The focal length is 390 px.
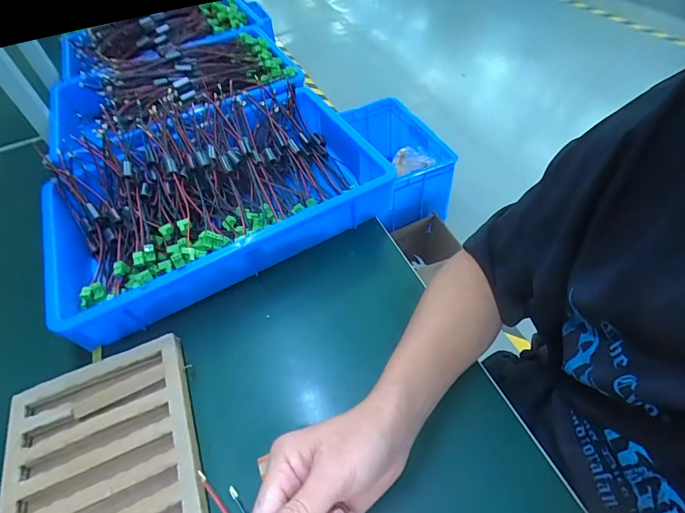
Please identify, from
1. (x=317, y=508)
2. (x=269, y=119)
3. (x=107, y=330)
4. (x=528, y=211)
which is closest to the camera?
(x=317, y=508)

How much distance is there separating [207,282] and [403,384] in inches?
11.00

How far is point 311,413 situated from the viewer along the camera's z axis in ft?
1.33

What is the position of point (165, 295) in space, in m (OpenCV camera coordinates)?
(-0.208, 0.046, 0.459)

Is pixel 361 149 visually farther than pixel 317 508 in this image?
Yes

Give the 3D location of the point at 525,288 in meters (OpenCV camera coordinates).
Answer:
(0.166, 0.029, 0.352)

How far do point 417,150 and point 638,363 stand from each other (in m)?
0.97

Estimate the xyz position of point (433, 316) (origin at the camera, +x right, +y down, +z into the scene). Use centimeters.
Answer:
(8.4, 5.6, 36.2)

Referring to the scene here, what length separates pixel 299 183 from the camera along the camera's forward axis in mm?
602

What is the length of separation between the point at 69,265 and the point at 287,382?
1.082 feet

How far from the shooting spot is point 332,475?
253 mm

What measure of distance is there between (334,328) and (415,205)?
0.69m

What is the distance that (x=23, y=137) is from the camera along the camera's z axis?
2.420ft

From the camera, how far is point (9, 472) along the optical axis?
14.72 inches

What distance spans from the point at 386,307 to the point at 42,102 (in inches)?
28.46

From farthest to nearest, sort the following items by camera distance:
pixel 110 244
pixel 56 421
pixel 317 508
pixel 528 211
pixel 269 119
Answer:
pixel 269 119
pixel 110 244
pixel 56 421
pixel 528 211
pixel 317 508

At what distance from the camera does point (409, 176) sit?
3.303 feet

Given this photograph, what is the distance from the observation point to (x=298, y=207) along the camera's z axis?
1.717 feet

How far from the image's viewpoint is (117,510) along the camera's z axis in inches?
13.73

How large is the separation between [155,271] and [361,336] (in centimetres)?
27.3

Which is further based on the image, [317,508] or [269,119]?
[269,119]

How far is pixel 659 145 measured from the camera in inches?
9.05

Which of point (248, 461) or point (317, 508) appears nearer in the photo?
point (317, 508)
